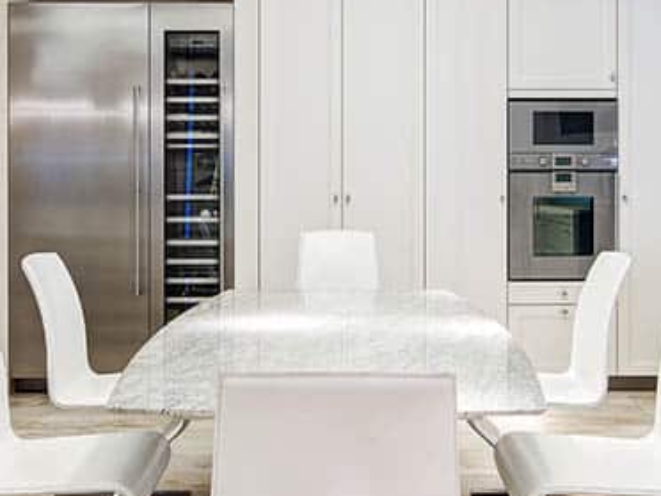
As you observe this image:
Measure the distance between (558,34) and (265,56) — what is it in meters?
1.56

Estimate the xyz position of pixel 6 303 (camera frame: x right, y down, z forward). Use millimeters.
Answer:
(-1728, 292, 5401)

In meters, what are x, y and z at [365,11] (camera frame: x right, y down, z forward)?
(0.19, -1.25, 5.14)

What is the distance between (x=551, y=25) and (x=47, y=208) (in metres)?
2.85

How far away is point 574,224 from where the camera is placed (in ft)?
17.0

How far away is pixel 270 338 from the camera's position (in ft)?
8.51

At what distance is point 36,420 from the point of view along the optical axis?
4823mm

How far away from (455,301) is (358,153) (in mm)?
1918

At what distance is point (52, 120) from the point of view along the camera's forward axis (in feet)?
17.4

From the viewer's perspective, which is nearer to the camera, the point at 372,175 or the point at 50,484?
the point at 50,484

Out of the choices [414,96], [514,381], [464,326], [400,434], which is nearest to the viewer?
[400,434]

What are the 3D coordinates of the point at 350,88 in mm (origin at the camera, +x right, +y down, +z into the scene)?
(112, -846, 5164)

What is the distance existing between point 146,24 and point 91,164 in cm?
80

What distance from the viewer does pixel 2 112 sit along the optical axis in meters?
5.29

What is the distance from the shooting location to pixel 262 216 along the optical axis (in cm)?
523

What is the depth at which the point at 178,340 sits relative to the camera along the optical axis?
262 cm

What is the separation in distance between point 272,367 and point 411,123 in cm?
318

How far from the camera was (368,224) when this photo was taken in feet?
17.0

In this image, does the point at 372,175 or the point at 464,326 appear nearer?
the point at 464,326

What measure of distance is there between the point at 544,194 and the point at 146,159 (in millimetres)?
2130

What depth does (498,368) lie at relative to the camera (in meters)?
2.19

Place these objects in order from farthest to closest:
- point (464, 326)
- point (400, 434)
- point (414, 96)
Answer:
point (414, 96), point (464, 326), point (400, 434)

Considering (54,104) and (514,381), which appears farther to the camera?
(54,104)
